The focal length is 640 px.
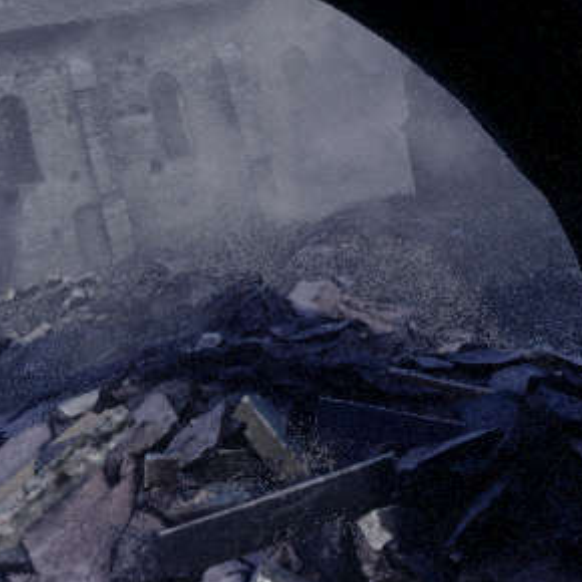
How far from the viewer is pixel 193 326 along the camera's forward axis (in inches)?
328

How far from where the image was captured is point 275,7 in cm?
1901

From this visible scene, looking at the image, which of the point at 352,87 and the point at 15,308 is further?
the point at 352,87

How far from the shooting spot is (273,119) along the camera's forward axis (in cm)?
1956

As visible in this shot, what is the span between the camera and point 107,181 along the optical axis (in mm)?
17161

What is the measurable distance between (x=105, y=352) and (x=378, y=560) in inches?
221

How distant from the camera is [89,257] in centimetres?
1855

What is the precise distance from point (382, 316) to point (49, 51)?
14642mm

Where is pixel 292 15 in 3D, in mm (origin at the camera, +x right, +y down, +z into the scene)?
(12, -8878, 19211)

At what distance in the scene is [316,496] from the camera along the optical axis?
12.6 ft

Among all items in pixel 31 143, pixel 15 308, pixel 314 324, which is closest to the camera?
pixel 314 324

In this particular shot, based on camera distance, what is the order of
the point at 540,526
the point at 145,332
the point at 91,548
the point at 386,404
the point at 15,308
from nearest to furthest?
the point at 540,526, the point at 91,548, the point at 386,404, the point at 145,332, the point at 15,308

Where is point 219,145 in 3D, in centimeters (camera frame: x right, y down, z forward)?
(-222, -456, 1917)

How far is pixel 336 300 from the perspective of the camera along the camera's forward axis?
762cm

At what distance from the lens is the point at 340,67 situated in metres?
20.0

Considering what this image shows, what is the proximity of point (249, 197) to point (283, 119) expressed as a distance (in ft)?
9.13

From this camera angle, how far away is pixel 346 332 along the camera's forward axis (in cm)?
646

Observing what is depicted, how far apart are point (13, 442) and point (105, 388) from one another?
83 centimetres

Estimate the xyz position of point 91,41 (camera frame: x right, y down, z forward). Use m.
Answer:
(-5.89, -7.34, 17.53)

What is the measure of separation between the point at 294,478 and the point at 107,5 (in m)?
17.2

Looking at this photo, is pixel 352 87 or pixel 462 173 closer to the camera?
pixel 462 173

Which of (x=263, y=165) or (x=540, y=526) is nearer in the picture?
(x=540, y=526)

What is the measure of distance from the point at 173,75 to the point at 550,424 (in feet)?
56.9
